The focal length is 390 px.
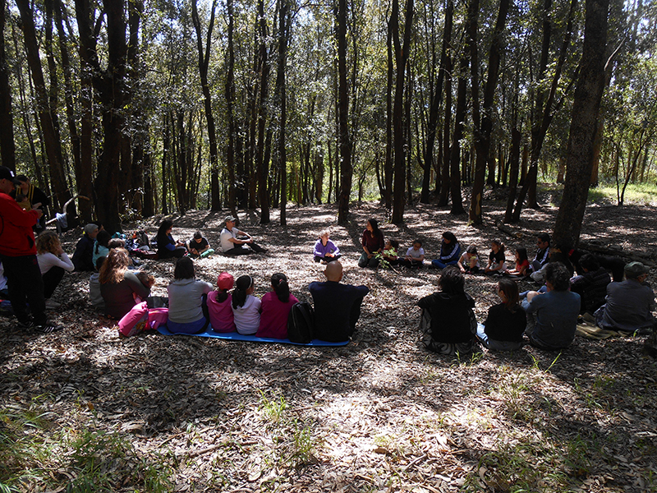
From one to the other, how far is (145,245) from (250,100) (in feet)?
32.1

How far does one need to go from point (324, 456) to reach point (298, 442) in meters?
0.26

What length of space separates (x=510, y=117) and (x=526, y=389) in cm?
1679

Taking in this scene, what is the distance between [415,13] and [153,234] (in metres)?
17.1

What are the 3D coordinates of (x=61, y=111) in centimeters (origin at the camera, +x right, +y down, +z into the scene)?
(-871, -440, 1269)

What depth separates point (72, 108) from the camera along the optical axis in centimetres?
1299

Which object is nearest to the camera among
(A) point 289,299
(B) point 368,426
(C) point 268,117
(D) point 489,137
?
(B) point 368,426

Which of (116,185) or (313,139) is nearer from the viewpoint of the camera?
(116,185)

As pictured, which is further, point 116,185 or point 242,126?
point 242,126

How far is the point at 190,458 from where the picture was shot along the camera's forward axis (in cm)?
325

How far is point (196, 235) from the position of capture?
35.6 feet

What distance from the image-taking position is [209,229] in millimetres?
17125

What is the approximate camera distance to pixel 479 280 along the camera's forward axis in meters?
9.01

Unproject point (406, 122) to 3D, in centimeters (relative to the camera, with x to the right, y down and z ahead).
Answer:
(434, -691, 2177)

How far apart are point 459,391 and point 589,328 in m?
2.90

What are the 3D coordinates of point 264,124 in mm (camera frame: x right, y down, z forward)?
(-2799, -5295, 16906)

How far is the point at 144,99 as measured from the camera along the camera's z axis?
9.69 m

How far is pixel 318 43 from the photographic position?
25.4 m

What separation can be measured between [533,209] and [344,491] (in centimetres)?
1786

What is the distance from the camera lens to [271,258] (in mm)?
11289

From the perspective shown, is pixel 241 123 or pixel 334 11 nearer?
pixel 334 11

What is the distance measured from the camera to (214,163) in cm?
1967

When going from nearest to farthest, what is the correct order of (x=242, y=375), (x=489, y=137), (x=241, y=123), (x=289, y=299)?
(x=242, y=375)
(x=289, y=299)
(x=489, y=137)
(x=241, y=123)
